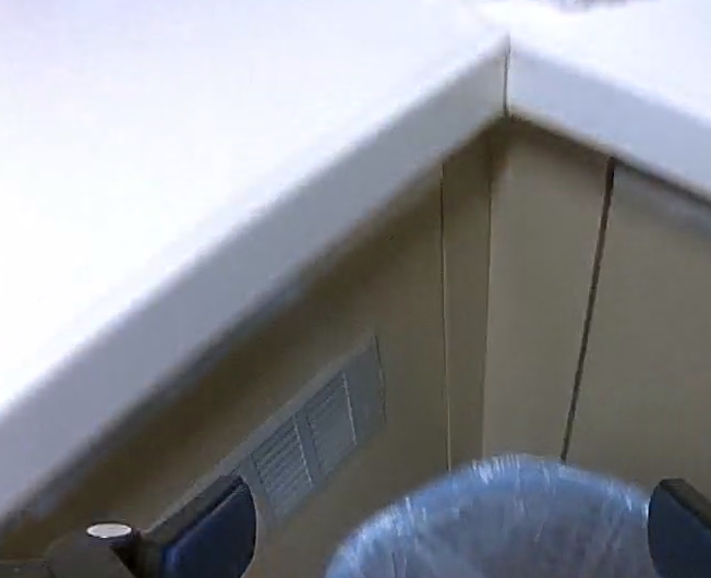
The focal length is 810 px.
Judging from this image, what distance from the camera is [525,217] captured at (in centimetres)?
44.1

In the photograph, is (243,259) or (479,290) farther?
(479,290)

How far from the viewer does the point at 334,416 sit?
0.421 m

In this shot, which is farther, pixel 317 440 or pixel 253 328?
pixel 317 440

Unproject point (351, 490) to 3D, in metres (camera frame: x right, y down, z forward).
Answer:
(-0.004, 0.120, 0.474)

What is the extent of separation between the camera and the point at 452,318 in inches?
18.80

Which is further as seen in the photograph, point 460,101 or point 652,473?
point 652,473

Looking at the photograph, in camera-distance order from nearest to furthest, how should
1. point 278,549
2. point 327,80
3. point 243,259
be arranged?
point 243,259 → point 327,80 → point 278,549

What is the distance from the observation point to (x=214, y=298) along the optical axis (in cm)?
27.7

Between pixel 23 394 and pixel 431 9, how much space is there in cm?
25.9

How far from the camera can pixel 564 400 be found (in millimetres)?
512

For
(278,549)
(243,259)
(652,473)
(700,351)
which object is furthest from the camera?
(652,473)

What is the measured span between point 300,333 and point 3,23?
0.258 meters

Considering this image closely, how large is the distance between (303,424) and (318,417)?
11 millimetres

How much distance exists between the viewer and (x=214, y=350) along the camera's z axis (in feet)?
1.063

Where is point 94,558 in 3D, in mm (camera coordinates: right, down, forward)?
(-34, 34, 97)

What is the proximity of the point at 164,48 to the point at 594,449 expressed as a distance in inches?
14.53

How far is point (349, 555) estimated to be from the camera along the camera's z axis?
43.0 cm

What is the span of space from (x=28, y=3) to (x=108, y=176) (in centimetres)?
21.4

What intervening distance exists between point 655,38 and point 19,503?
12.77 inches

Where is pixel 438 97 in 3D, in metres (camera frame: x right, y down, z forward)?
(0.034, -0.079, 0.327)

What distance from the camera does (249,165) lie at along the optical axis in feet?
0.973

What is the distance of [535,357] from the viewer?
50.6 centimetres
